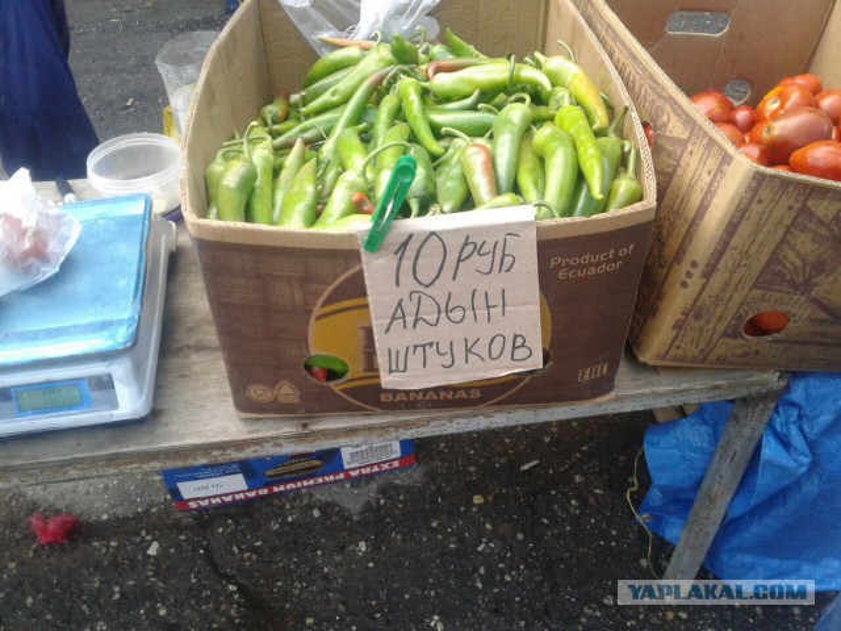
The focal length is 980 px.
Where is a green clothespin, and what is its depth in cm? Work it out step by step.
Pixel: (390, 201)
Edges: (368, 250), (410, 155)
Size in the image = √((410 - 368)² + (250 - 155)²) = 104 px
Physical size ≈ 8.4 cm
Depth = focal length × physical size / size in the image = 980 × 8.4 / 104 = 79.2 cm
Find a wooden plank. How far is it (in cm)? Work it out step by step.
Pixel: (720, 483)
Edges: (676, 579), (764, 393)
Size in the image = √((764 - 676)² + (579 - 393)²) = 206 px
Physical size ≈ 23.8 cm
Depth = focal length × physical size / size in the image = 980 × 23.8 / 206 = 113.2 cm
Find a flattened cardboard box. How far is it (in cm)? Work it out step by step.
Pixel: (281, 475)
Edges: (168, 490), (413, 454)
Size in the image = √((413 - 168)² + (490 - 454)²) = 248 px
Physical size ≈ 35.1 cm
Depth = focal length × physical size / size in the image = 980 × 35.1 / 248 = 138.7 cm
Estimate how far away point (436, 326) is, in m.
0.870
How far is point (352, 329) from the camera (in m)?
0.880
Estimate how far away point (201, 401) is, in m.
0.965
